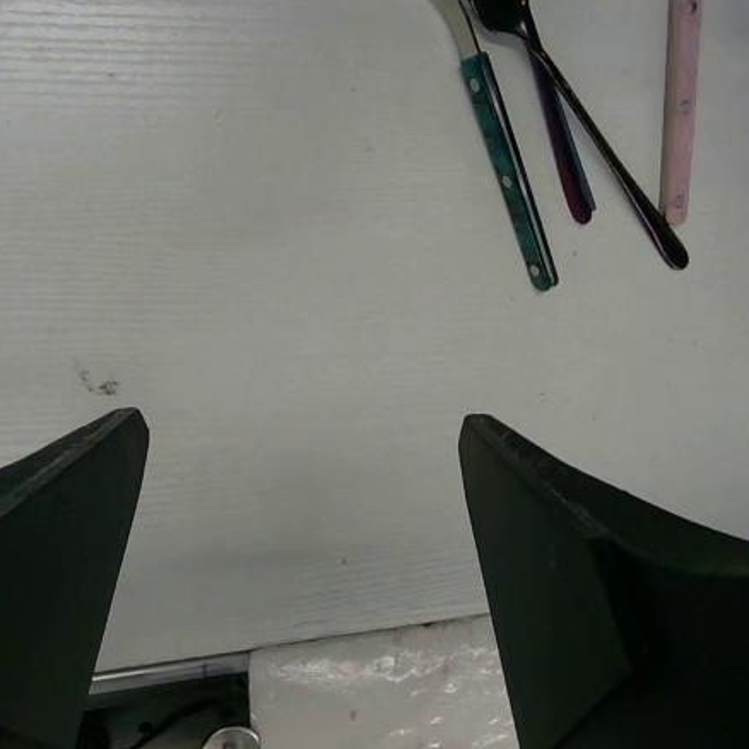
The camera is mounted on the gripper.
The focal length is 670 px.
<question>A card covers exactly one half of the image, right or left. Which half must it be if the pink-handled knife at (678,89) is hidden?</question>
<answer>Right</answer>
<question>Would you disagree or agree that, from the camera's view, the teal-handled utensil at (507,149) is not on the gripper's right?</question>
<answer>Disagree</answer>
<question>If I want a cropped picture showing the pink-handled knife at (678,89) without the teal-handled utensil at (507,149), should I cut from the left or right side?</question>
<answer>Left</answer>
